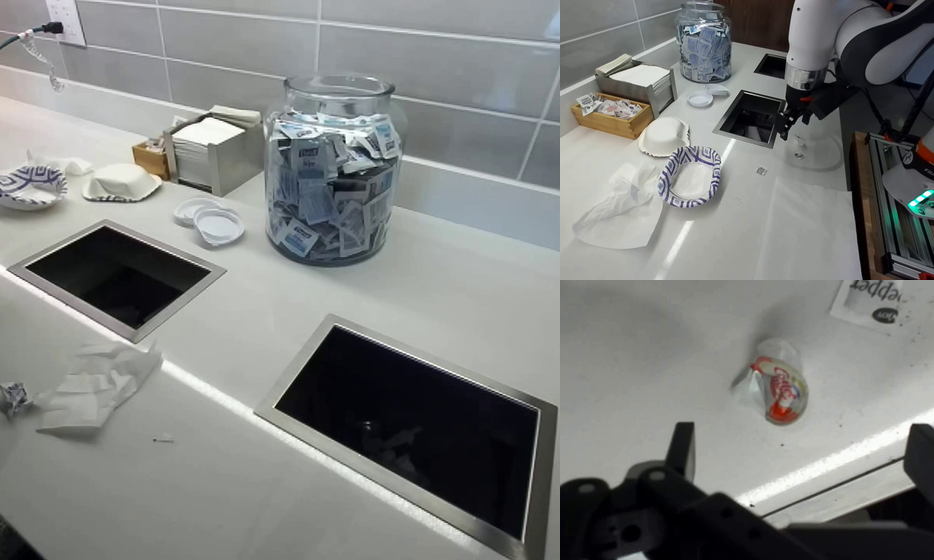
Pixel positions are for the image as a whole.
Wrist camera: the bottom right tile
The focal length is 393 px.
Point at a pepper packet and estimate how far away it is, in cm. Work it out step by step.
Location: (869, 294)
Opposite edges: (840, 285), (899, 306)
Apparent size = √((899 - 840)² + (306 - 285)²) = 63 px
Actual size ≈ 2.8 cm
Depth = focal length · actual size / apparent size = 393 · 2.8 / 63 = 17.5 cm
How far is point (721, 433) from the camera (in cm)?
21.3
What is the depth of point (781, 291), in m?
0.182
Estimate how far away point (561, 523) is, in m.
0.094
